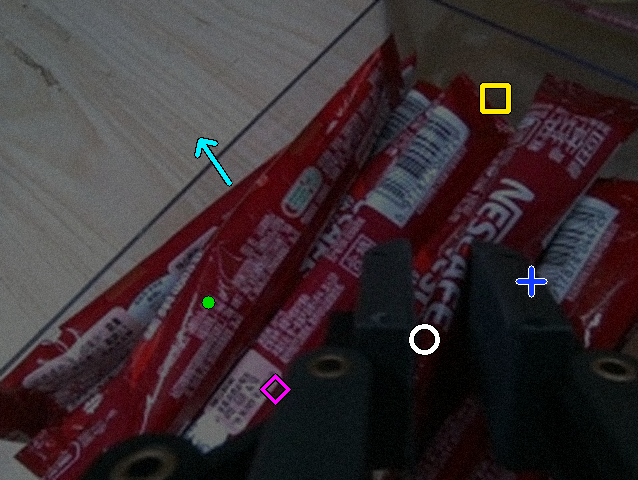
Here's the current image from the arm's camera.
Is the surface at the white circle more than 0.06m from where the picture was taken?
yes

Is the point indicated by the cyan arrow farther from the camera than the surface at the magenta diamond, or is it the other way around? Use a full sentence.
Comparing the surface at the magenta diamond and the point indicated by the cyan arrow, the more distant object is the point indicated by the cyan arrow.

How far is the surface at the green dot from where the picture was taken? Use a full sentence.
The estimated depth of the surface at the green dot from the camera is 0.121m.

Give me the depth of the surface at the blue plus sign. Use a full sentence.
Relative to the camera, the surface at the blue plus sign sits at a depth of 0.076m.

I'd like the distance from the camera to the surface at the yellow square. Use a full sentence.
The camera is separated from the surface at the yellow square by 0.148m.

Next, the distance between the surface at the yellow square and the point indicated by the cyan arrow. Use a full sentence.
The distance separating the surface at the yellow square and the point indicated by the cyan arrow is roughly 0.146m.

